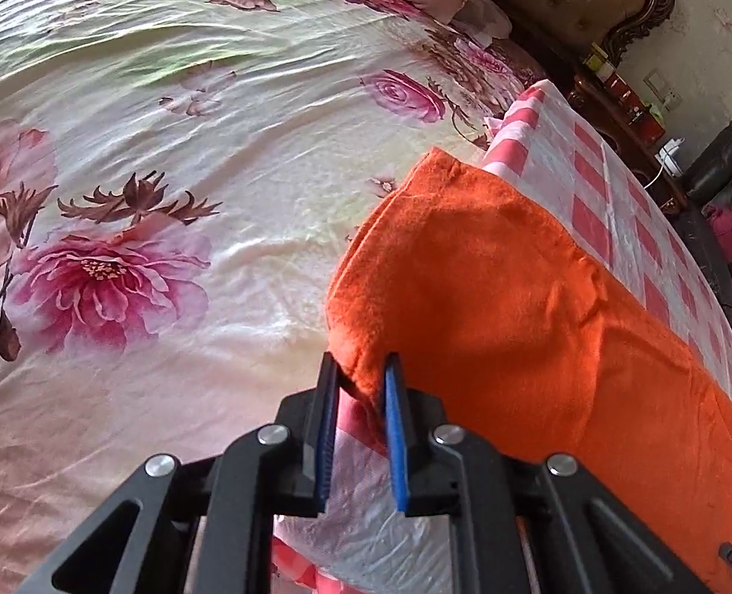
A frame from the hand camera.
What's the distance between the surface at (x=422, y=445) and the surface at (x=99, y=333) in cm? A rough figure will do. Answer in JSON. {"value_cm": 22}
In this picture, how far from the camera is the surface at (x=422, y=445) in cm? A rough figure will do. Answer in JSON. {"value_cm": 8}
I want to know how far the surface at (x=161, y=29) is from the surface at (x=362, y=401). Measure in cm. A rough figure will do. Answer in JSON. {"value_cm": 52}
